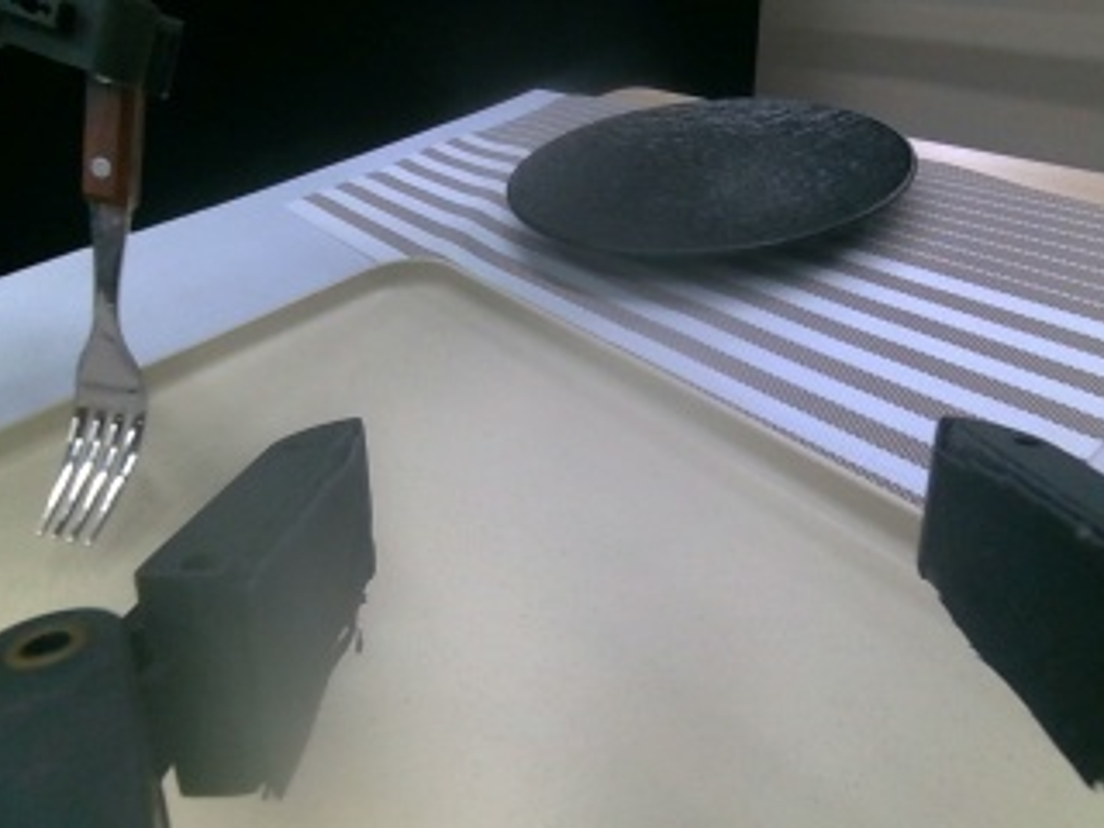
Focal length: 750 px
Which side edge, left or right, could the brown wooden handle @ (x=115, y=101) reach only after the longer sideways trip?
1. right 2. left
1

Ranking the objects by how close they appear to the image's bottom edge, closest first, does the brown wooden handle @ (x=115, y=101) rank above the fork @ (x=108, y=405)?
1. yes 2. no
2

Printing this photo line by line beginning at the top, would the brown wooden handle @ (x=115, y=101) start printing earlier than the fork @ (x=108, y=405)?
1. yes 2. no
1

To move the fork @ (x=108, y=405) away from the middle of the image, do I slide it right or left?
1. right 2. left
2

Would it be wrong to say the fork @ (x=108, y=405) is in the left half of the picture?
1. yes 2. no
2

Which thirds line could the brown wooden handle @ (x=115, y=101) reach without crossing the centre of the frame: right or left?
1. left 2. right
1

